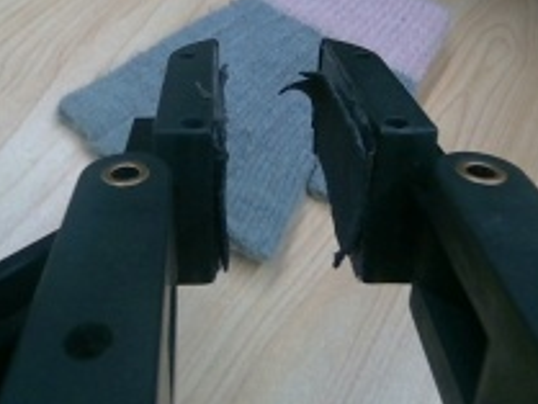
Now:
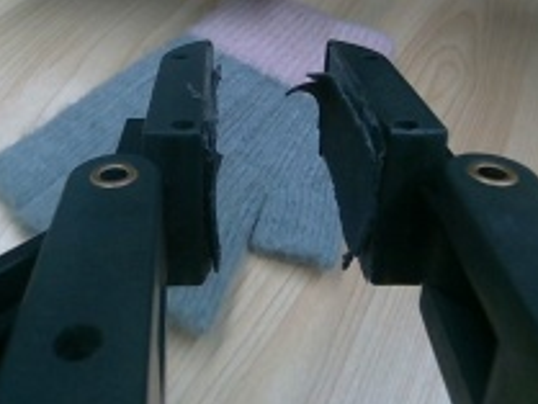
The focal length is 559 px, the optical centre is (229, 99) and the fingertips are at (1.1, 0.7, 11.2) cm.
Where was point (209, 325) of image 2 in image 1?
[271, 254]
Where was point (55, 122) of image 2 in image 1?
[127, 66]
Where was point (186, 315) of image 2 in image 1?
[251, 242]
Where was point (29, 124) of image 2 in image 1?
[103, 67]
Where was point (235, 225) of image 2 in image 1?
[294, 170]
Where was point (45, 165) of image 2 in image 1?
[118, 104]
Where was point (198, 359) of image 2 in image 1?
[258, 285]
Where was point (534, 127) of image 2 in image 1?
out of view
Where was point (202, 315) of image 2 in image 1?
[265, 243]
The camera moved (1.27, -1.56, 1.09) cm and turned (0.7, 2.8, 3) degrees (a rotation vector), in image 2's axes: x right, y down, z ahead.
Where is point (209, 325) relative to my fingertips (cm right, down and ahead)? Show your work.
In image 1: (271, 254)
Lens distortion: small
With the camera's turn undone = (271, 254) rotated by (-0.7, -2.8, -3) degrees = (252, 259)
Shift in y = 259 − 325 = -66 px
Pixels from centre = 259 − 99 = 160 px
Depth = (focal length × move down − pixels from centre × move ahead) / shift = (559 × (-1.56) − 160 × 1.09) / (-66) = (-872.04 − 174.4) / (-66) = -1046.44 / (-66) = 15.9 cm
Right of the camera = (x − centre x) × depth / focal length = (209 − 229) × 15.9 / 559 = -0.6 cm
Down from the camera = (y − centre y) × depth / focal length = (325 − 99) × 15.9 / 559 = 6.4 cm
Offset = (right, down, depth) − fingertips = (-0.6, 6.4, 15.9) − (1.1, 0.7, 11.2) = (-1.7, 5.7, 4.7) cm
If I closed now, would that point be between the fingertips? no
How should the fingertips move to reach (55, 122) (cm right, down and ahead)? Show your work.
In image 1: (127, 66)
Lens distortion: small
With the camera's turn undone = (127, 66) rotated by (-0.7, -2.8, -3) degrees = (97, 79)
Shift in y = 79 − 122 = -43 px
Pixels from centre = 79 − 99 = -20 px
Depth = (focal length × move down − pixels from centre × move ahead) / shift = (559 × (-1.56) − (-20) × 1.09) / (-43) = (-872.04 − (-21.8)) / (-43) = -850.24 / (-43) = 19.8 cm
Right of the camera = (x − centre x) × depth / focal length = (55 − 229) × 19.8 / 559 = -6.2 cm
Down from the camera = (y − centre y) × depth / focal length = (122 − 99) × 19.8 / 559 = 0.8 cm
Offset = (right, down, depth) − fingertips = (-6.2, 0.8, 19.8) − (1.1, 0.7, 11.2) = (-7.3, 0.1, 8.6) cm
If I closed now, would that point be between the fingertips? no
